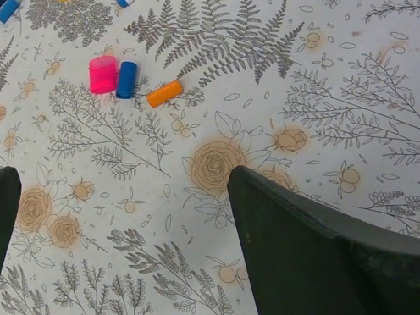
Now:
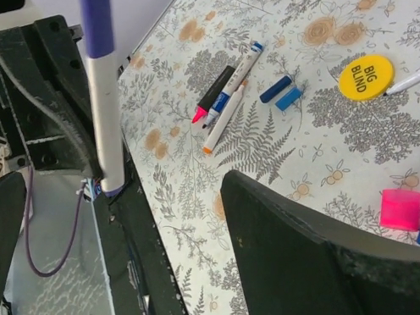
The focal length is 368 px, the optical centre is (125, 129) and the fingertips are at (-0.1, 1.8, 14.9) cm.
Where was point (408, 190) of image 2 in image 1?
[106, 56]
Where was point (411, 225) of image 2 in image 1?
[111, 83]
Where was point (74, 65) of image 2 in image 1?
out of view
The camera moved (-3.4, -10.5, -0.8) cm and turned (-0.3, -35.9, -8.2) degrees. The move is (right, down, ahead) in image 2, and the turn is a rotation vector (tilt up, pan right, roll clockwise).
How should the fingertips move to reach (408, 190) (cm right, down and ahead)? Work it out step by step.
In image 1: (106, 56)
Lens distortion: small
Corrected for the turn = (106, 56) rotated by (0.3, 35.9, 8.2) degrees = (377, 56)
Parallax in y = 56 - 190 = -134 px
Pixels from centre = 56 - 129 = -73 px
Depth = (focal length * move down - pixels from centre * move ahead) / parallax = (368 * (-10.5) - (-73) * (-0.8)) / (-134) = (-3864 - 58.4) / (-134) = -3922.4 / (-134) = 29.3 cm
Right of the camera ~ 22.9 cm
Down from the camera ~ 5.0 cm
From the fingertips = (right, down, depth) - fingertips = (22.9, 5.0, 29.3) - (-0.1, 1.8, 14.9) = (23.0, 3.2, 14.4) cm
Would closing now pinch that exact spot? no
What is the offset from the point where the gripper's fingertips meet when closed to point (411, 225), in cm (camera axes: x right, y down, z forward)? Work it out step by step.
In image 1: (111, 83)
Lens distortion: small
Corrected for the turn = (111, 83) rotated by (0.3, 35.9, 8.2) degrees = (379, 89)
Parallax in y = 89 - 225 = -136 px
Pixels from centre = 89 - 129 = -40 px
Depth = (focal length * move down - pixels from centre * move ahead) / parallax = (368 * (-10.5) - (-40) * (-0.8)) / (-136) = (-3864 - 32) / (-136) = -3896 / (-136) = 28.6 cm
Right of the camera ~ 22.6 cm
Down from the camera ~ 7.6 cm
From the fingertips = (right, down, depth) - fingertips = (22.6, 7.6, 28.6) - (-0.1, 1.8, 14.9) = (22.7, 5.8, 13.7) cm
Would closing now pinch that exact spot? no
